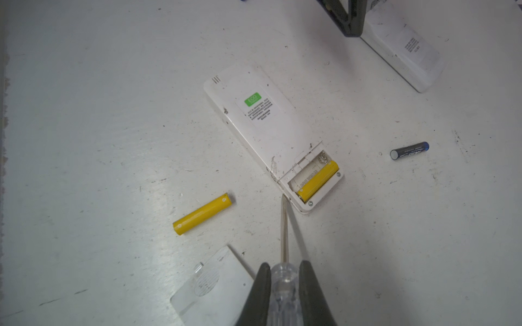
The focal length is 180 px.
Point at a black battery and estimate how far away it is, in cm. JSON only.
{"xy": [409, 150], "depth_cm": 18.8}
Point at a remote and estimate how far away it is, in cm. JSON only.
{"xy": [262, 124], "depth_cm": 16.0}
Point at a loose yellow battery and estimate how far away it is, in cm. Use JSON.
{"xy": [203, 215], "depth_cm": 13.7}
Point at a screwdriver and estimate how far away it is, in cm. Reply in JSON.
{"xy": [283, 234], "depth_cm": 14.2}
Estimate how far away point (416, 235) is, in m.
0.173
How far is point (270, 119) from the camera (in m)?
0.163
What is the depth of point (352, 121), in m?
0.196
